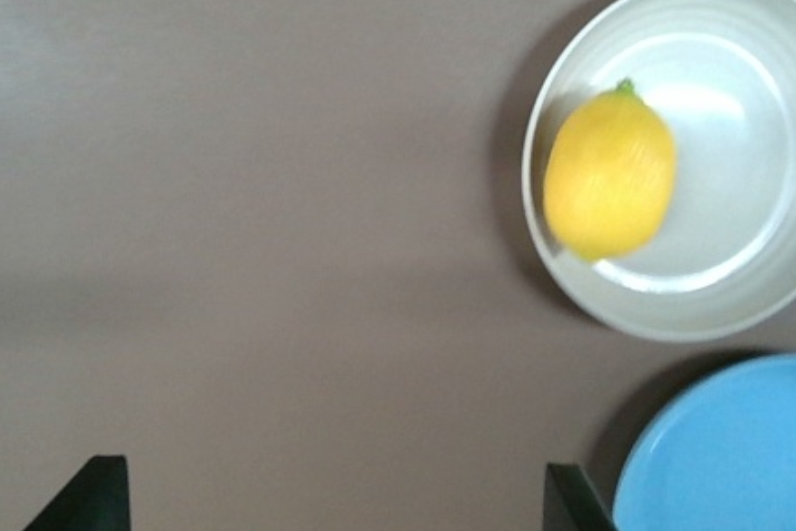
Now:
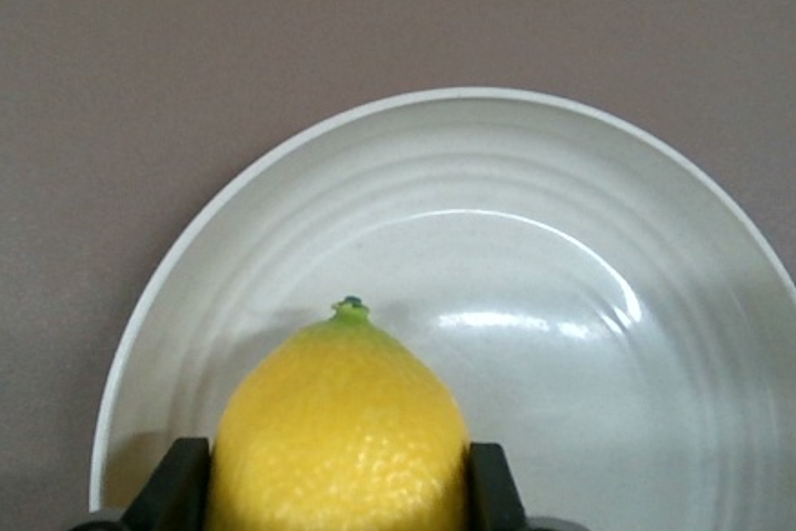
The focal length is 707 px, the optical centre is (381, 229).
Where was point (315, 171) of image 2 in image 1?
[624, 11]
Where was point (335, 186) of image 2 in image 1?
[631, 19]
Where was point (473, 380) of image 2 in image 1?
[681, 125]
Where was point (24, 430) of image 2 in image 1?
[466, 129]
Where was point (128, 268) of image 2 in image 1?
[517, 54]
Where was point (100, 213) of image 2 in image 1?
[506, 24]
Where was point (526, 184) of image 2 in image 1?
[728, 23]
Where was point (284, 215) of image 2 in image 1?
[605, 33]
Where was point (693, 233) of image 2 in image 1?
out of view
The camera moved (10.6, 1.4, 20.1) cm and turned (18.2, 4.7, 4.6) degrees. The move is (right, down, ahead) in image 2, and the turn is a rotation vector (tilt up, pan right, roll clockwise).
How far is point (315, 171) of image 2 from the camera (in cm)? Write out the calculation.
Same point in image 1: (624, 11)
Lens distortion: small
Without the rotation = (624, 11) rotated by (-18.2, -4.7, -4.6) degrees = (543, 229)
Shift in x = 543 - 315 = 228 px
Pixels from centre = 543 - 381 = 162 px
Depth = (focal length * move right - pixels from centre * move ahead) / shift = (707 * 10.6 - 162 * 20.1) / 228 = (7494.2 - 3256.2) / 228 = 4238 / 228 = 18.6 cm
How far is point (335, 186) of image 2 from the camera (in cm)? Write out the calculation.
Same point in image 1: (631, 19)
Lens distortion: small
Without the rotation = (631, 19) rotated by (-18.2, -4.7, -4.6) degrees = (550, 236)
Shift in x = 550 - 335 = 215 px
Pixels from centre = 550 - 381 = 169 px
Depth = (focal length * move right - pixels from centre * move ahead) / shift = (707 * 10.6 - 169 * 20.1) / 215 = (7494.2 - 3396.9) / 215 = 4097.3 / 215 = 19.1 cm
